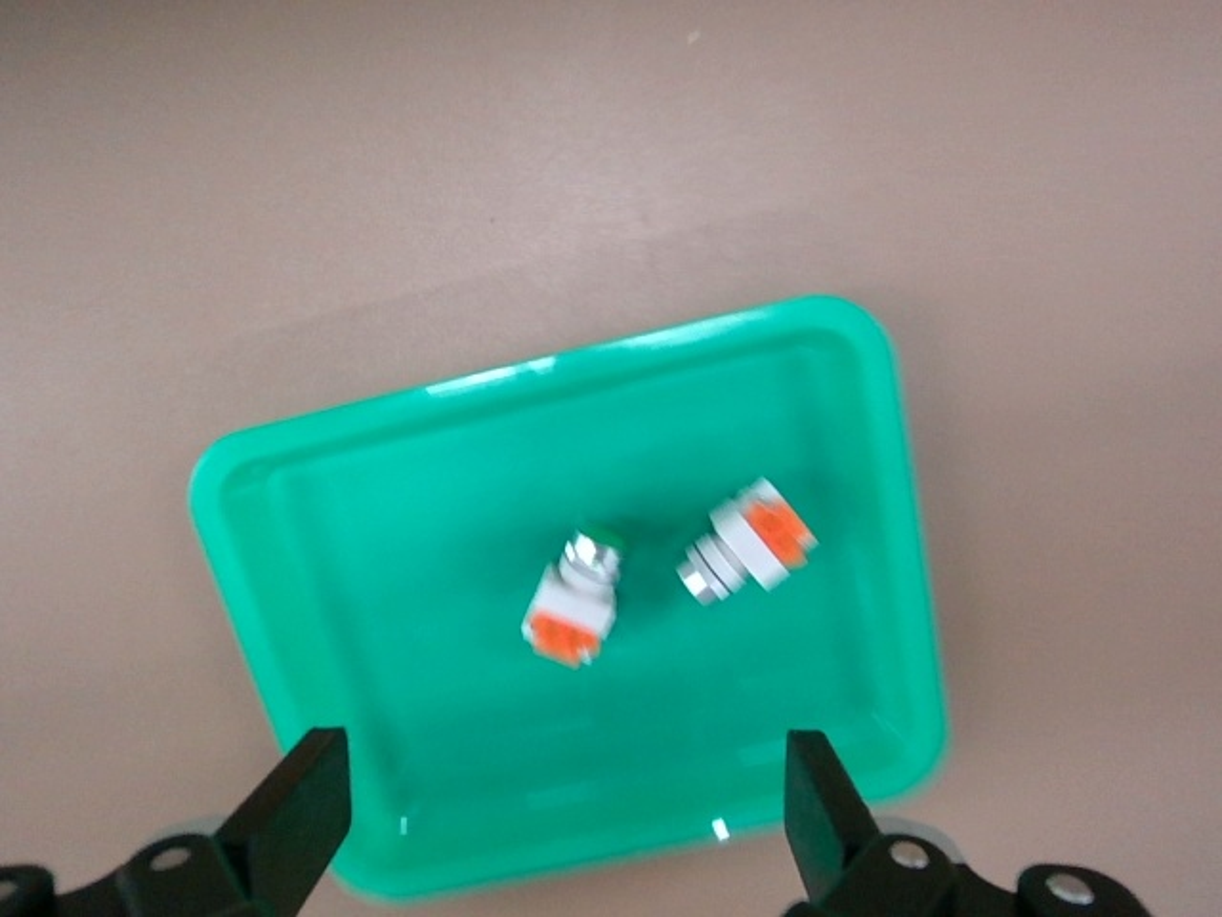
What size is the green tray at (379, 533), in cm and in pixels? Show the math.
Actual span ≈ 33.0 cm
Edge pixels: (257, 684), (919, 532)
Apparent span = √((919 - 257)² + (684 - 532)²) = 679 px
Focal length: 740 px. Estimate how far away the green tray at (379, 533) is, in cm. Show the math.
Depth = focal length × actual span / apparent span = 740 × 33.0 / 679 = 36.0 cm
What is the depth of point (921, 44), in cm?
32.9
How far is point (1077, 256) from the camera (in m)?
0.350
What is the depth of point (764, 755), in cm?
40.5
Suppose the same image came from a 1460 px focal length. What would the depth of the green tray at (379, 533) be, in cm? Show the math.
Depth = focal length × actual span / apparent span = 1460 × 33.0 / 679 = 71.0 cm
